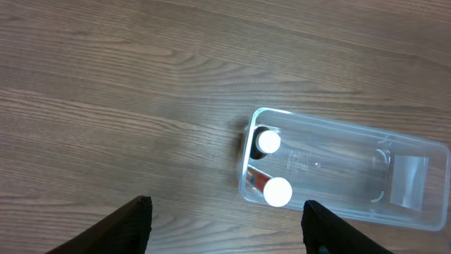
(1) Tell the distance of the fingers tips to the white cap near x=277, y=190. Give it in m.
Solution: About 0.187 m
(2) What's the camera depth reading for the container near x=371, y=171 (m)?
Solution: About 0.437 m
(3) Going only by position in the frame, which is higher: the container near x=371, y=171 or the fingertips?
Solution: The container near x=371, y=171
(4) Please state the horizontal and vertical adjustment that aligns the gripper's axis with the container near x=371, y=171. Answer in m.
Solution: Right by 0.279 m / down by 0.196 m
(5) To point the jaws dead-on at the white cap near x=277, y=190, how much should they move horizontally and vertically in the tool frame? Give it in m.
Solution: Right by 0.060 m / down by 0.112 m
